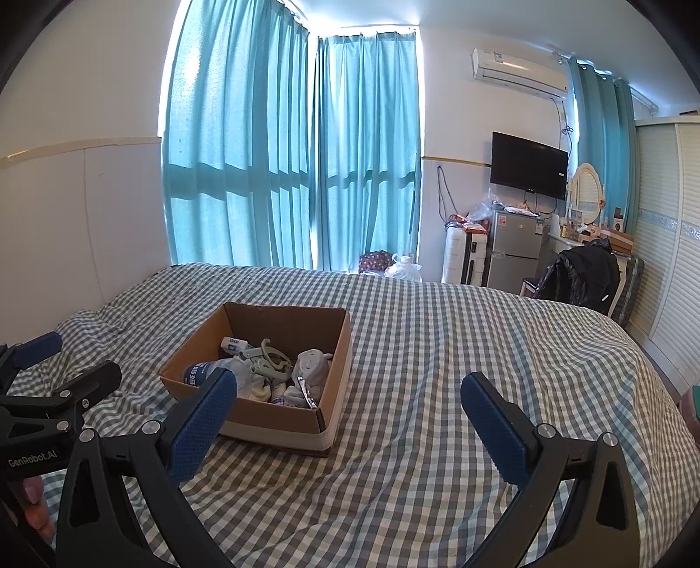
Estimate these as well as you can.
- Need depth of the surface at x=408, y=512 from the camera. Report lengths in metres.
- About 0.20 m from the camera.
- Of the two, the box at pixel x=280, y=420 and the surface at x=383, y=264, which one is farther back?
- Probably the surface at x=383, y=264.
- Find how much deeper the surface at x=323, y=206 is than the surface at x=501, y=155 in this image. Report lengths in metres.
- Approximately 0.64 m.
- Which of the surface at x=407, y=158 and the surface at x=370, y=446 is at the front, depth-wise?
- That would be the surface at x=370, y=446.
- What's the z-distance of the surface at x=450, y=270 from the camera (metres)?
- It's roughly 1.81 m from the lens.
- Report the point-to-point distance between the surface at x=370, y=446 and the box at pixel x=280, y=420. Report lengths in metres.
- 0.13 m
